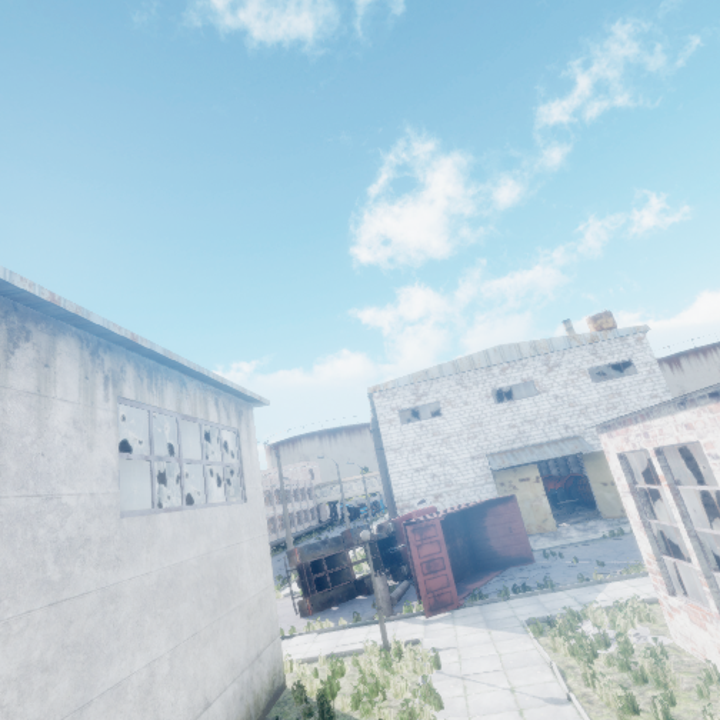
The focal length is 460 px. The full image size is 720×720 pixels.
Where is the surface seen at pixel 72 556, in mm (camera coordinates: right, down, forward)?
(-4064, 2760, 6527)

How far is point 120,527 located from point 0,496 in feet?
7.72

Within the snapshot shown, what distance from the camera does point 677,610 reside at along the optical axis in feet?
34.2

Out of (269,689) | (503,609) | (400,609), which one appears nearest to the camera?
(269,689)

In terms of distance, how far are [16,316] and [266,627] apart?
33.4ft

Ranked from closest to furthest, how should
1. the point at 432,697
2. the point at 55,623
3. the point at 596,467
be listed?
the point at 55,623 < the point at 432,697 < the point at 596,467

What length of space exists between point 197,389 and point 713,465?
34.9 ft

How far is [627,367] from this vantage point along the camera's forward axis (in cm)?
3384

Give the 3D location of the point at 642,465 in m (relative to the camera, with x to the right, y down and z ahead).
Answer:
(7.06, 2.61, 11.75)

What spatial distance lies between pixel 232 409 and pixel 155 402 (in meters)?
4.05

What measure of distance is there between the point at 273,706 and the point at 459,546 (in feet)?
39.2

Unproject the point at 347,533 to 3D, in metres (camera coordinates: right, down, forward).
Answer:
(-0.64, 8.75, 23.66)

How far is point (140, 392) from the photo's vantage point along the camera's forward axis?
9.00 meters

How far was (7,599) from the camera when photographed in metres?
5.46

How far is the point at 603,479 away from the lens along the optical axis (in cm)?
2830

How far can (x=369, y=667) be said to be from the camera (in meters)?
12.9

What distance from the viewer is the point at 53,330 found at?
700 centimetres

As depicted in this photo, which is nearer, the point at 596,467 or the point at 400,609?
the point at 400,609

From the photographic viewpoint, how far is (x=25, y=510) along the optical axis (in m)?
5.91

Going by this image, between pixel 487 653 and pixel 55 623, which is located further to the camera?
pixel 487 653

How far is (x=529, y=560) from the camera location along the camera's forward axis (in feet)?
72.5

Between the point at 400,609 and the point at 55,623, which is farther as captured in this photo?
the point at 400,609

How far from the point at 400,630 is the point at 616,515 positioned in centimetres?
1802
